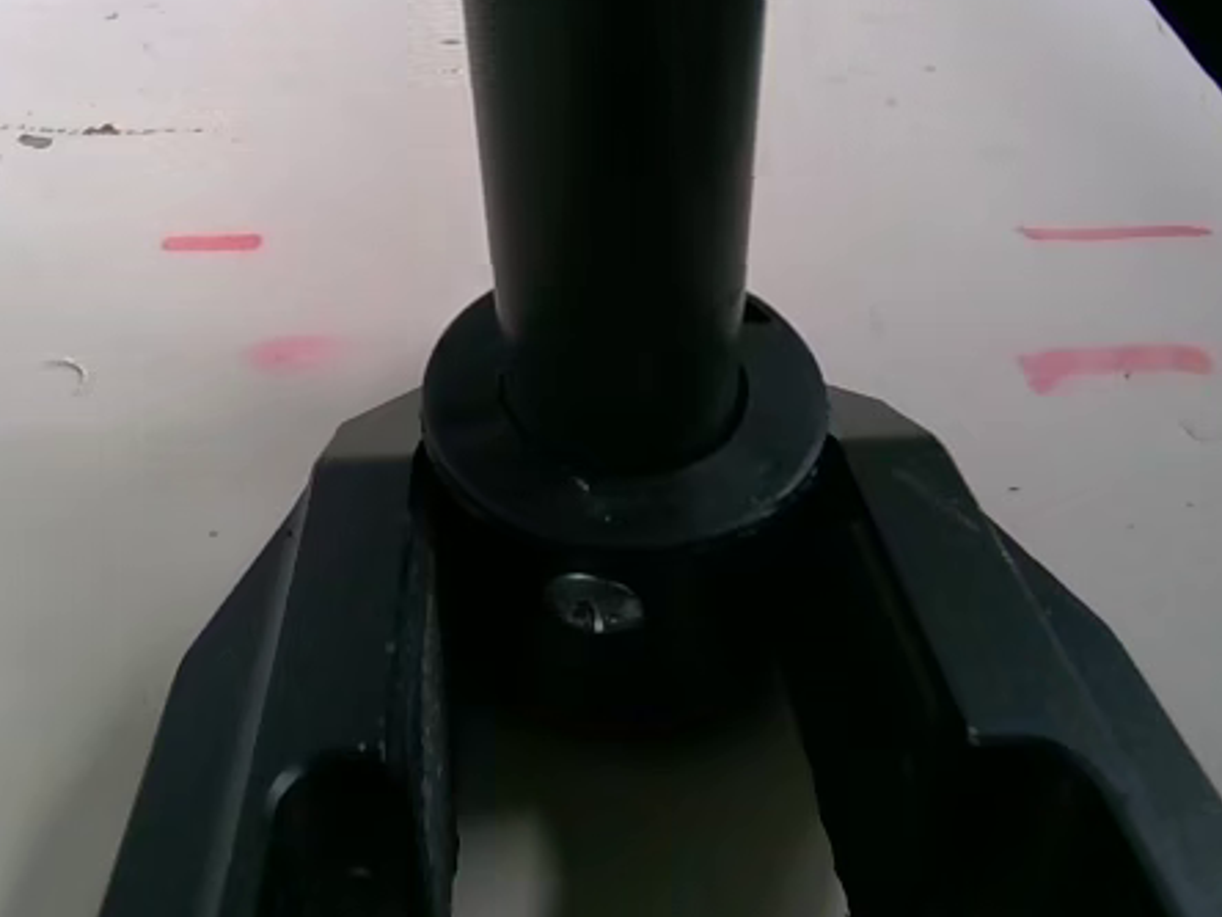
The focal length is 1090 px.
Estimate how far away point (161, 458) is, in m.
0.108
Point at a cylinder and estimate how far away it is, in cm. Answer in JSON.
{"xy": [620, 254], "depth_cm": 6.4}
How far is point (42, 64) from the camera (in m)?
0.154
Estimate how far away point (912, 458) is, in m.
0.073
